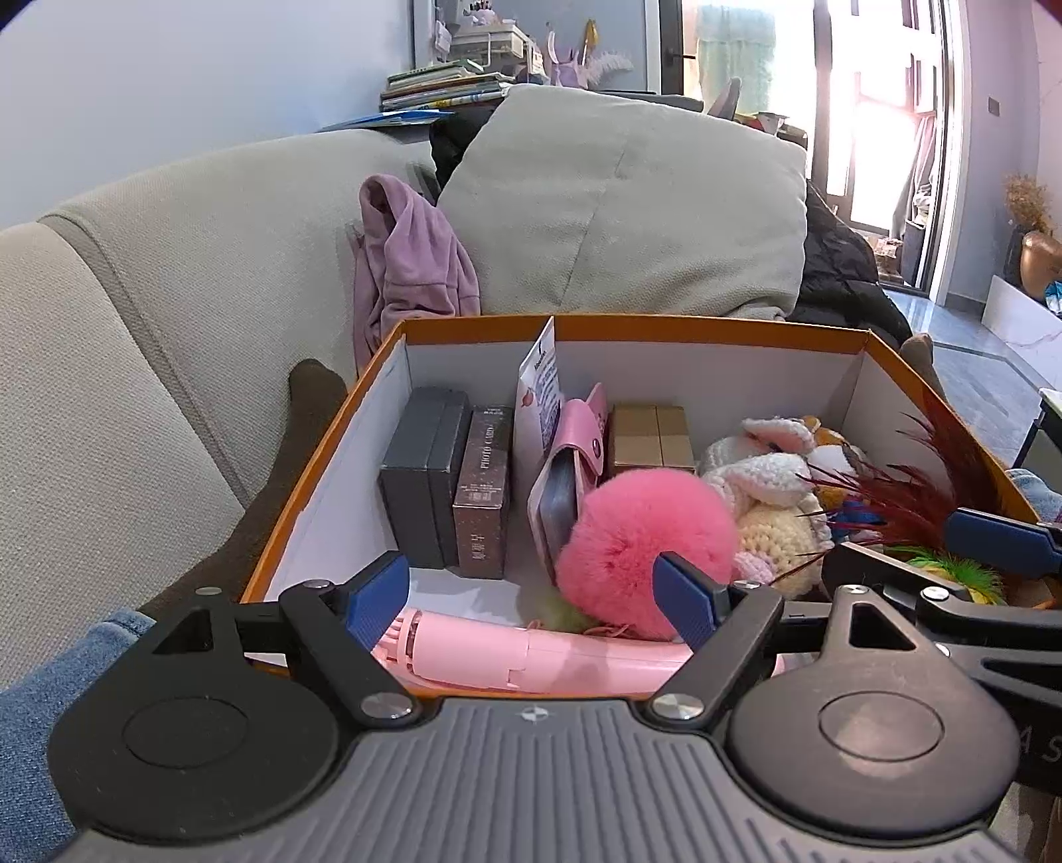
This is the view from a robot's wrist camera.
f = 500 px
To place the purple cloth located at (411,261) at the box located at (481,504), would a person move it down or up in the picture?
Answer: down
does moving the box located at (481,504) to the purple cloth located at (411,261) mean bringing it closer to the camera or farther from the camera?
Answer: farther
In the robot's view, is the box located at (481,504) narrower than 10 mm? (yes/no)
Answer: no
